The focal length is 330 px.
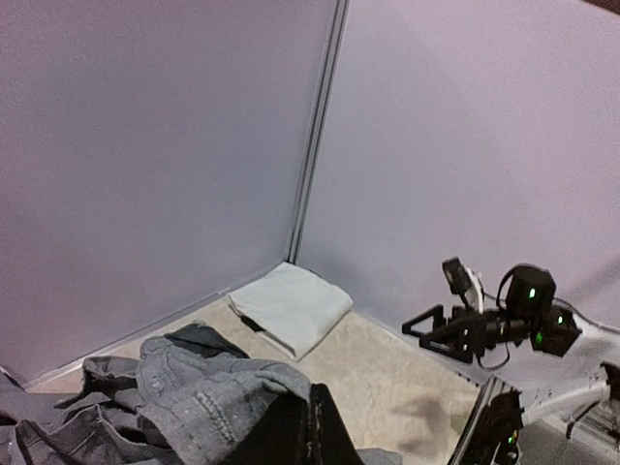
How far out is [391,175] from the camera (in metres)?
0.81

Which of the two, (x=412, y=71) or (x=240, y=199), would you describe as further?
(x=240, y=199)

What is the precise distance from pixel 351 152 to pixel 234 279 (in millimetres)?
484

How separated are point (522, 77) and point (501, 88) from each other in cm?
5.5

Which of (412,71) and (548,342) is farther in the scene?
(412,71)

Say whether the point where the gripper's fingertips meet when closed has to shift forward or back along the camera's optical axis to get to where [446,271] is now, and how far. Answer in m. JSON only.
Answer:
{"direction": "forward", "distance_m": 0.369}

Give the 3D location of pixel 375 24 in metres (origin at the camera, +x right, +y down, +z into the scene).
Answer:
(0.169, -0.506, 0.705)

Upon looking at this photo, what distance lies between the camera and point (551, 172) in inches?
21.96

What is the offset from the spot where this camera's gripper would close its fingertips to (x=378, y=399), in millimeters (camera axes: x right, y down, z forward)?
(159, 335, 571)

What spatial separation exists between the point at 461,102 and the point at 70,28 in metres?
0.76

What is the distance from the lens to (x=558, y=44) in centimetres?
46.4

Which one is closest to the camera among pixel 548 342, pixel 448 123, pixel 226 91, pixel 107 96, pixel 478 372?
pixel 548 342

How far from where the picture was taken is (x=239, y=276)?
37.18 inches

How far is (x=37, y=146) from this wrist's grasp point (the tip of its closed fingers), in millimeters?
541

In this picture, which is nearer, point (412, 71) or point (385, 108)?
point (412, 71)

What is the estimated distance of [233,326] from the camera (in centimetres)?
78.5

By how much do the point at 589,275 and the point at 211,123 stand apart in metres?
0.89

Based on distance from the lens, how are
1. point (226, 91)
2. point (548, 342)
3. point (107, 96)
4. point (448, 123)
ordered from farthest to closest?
1. point (448, 123)
2. point (226, 91)
3. point (107, 96)
4. point (548, 342)

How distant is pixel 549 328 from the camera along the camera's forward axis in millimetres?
395

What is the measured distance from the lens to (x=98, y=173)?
49.2cm

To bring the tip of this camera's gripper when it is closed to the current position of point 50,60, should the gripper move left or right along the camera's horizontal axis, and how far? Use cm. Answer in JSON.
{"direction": "left", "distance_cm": 37.9}

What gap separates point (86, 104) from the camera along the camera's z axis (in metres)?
0.42

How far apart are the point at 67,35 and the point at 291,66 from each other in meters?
0.51

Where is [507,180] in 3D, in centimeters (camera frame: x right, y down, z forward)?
(43.7, -10.3, 62.8)

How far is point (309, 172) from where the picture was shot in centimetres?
96.3

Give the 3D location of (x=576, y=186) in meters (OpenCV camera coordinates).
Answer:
(0.564, -0.086, 0.528)

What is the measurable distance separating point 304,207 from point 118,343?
65.6cm
